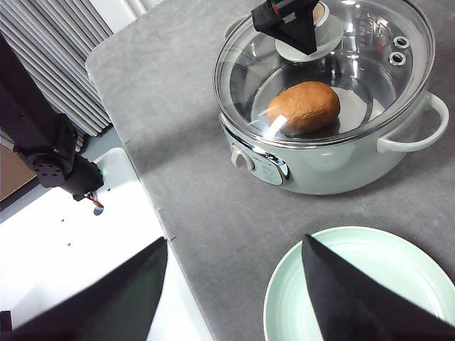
Operator: Find the green plate and give the pixel.
Robot: 395,264
Operator: Find the steamer. Give the pixel, then the depth in m.
Robot: 334,167, 0.346 meters
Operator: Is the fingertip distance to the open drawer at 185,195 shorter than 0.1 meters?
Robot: open drawer not found
Operator: Give a pixel on a closed lid, and its distance along the optical axis in m.
Robot: 355,71, 0.446 meters
